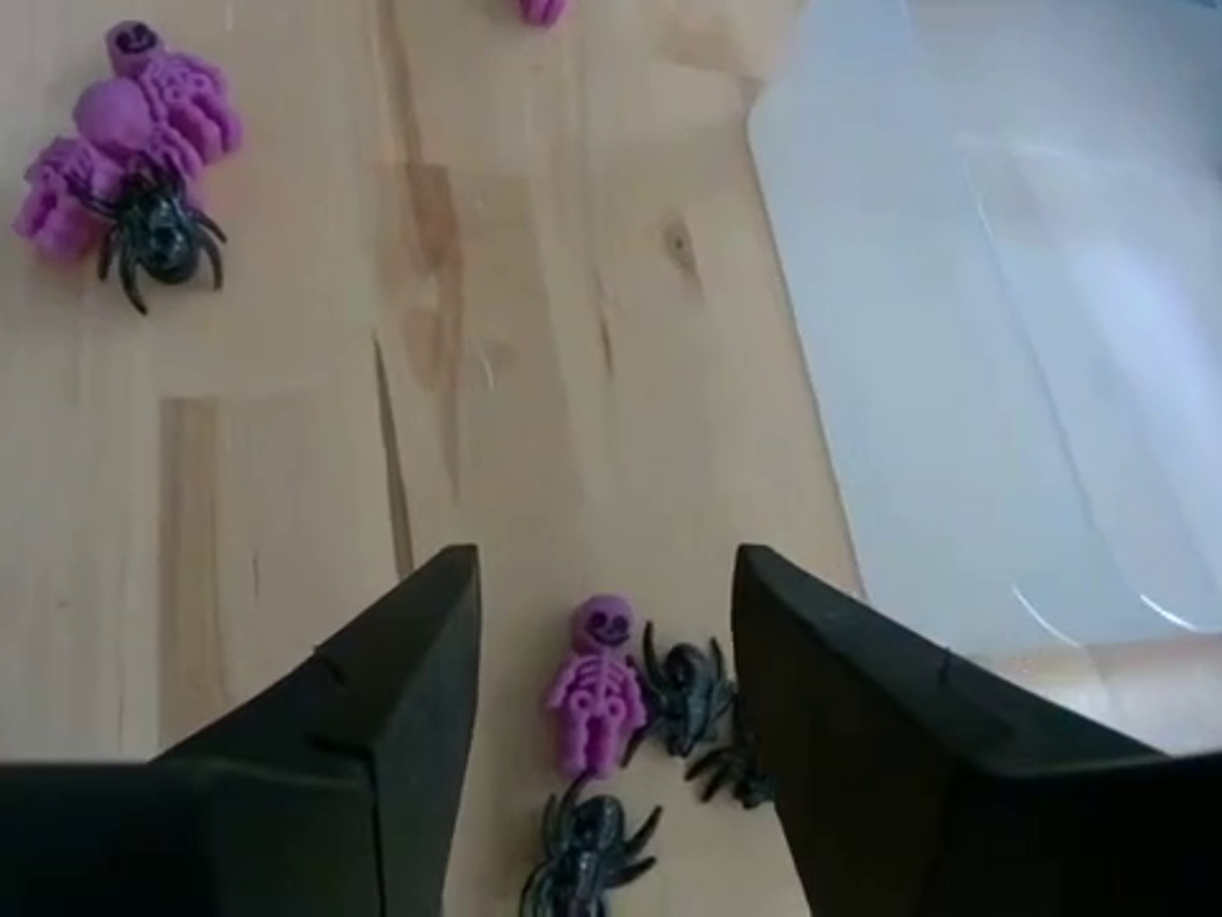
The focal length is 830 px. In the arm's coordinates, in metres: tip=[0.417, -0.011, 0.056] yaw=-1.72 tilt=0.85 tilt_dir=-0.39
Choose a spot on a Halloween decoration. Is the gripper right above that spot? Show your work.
Halloween decoration: at (596, 683)
Going straight down, the gripper lands at: (511, 688)
Gap right in the picture ≈ 0.015 m
Gap up in the picture ≈ 0.000 m
Picture right, in the arm's axes = (cos(yaw), sin(yaw)) = (cos(-1.72), sin(-1.72)) = (-0.149, -0.989)
Picture up, in the arm's axes = (-sin(yaw), cos(yaw)) = (0.989, -0.149)
Move = gap right × picture right + gap up × picture up = 0.015 × (-0.149, -0.989) + 0.000 × (0.989, -0.149) = (-0.002, -0.015) m
New position = tip + move = (0.417, -0.011) + (-0.002, -0.015) = (0.415, -0.026) m
Distance to move = √((-0.002)² + (-0.015)²) = 0.015 m
Lined up (within 0.02 m)? 0.015 < 0.02, so yes
